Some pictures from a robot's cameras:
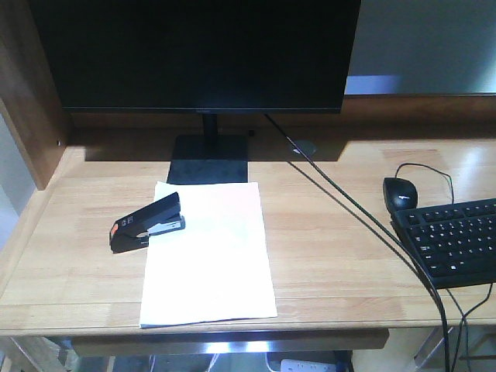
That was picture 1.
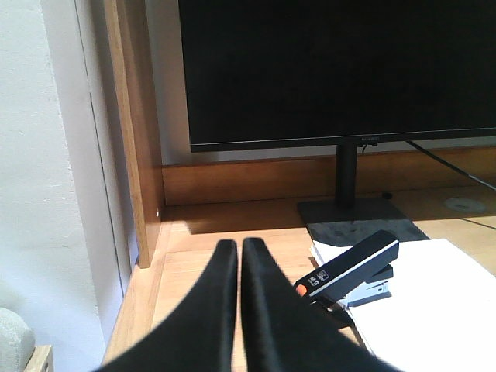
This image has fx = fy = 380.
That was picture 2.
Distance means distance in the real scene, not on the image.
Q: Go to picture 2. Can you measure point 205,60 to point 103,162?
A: 9.0 inches
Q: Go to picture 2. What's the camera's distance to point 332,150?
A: 29.9 inches
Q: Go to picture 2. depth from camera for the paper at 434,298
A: 17.7 inches
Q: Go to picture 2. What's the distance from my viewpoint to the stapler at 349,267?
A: 16.3 inches
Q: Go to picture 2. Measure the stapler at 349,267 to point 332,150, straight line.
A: 14.9 inches
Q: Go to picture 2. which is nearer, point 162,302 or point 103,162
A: Point 162,302
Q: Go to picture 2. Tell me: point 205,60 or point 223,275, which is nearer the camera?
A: Point 223,275
